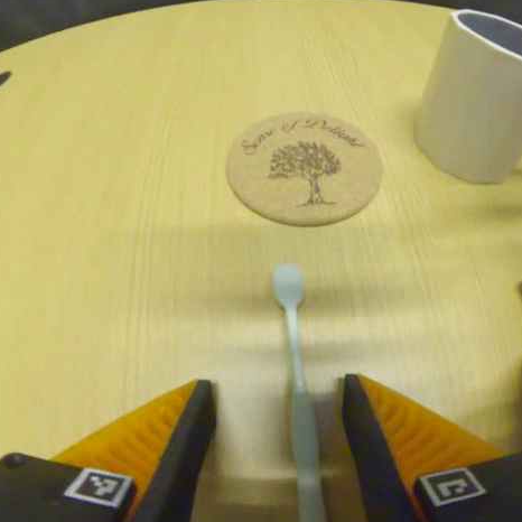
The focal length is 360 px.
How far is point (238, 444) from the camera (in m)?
0.138
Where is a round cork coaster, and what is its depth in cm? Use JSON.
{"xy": [306, 170], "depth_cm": 21.0}
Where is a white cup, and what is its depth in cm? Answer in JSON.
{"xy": [500, 77], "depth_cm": 14.1}
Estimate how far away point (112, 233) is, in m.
0.190
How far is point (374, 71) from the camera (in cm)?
26.9
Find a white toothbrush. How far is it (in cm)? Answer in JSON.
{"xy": [291, 299], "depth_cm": 16.7}
